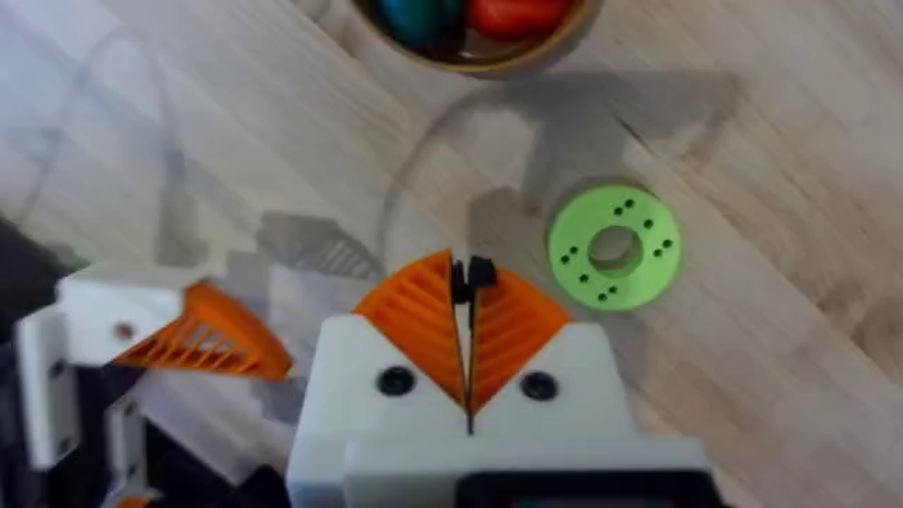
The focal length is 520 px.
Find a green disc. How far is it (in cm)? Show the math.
Pixel: (613, 284)
Endpoints: (548, 248), (680, 248)
Span in pixels = 680 - 548 = 132 px
Actual span: about 8.9 cm
Depth = focal length * actual span / span in pixels = 520 * 8.9 / 132 = 35.1 cm
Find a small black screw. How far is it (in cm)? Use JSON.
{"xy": [397, 380], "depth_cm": 14.1}
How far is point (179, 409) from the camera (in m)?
0.45
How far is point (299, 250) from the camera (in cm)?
39.8
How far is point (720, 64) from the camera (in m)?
0.33
